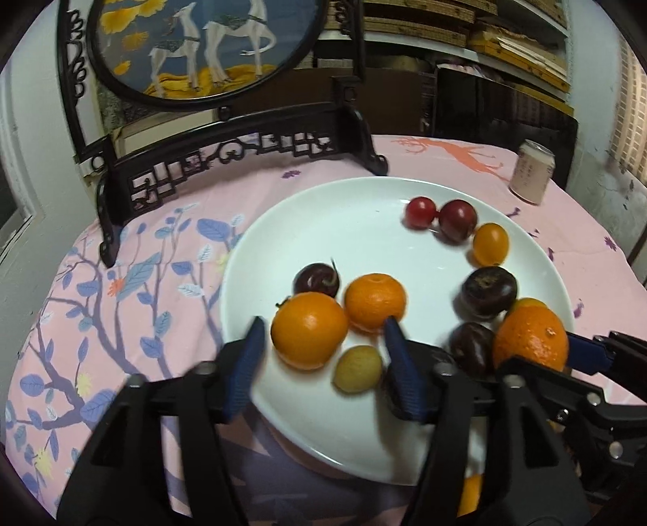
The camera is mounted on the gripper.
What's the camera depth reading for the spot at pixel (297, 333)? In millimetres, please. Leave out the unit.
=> 107
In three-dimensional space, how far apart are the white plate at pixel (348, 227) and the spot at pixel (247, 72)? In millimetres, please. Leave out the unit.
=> 227
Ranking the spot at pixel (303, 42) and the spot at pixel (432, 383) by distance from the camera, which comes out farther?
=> spot at pixel (303, 42)
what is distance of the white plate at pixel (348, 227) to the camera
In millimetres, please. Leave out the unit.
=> 225
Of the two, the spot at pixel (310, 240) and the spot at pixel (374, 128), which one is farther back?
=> spot at pixel (374, 128)
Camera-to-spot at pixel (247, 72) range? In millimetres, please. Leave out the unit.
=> 230
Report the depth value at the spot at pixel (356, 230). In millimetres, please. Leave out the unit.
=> 224
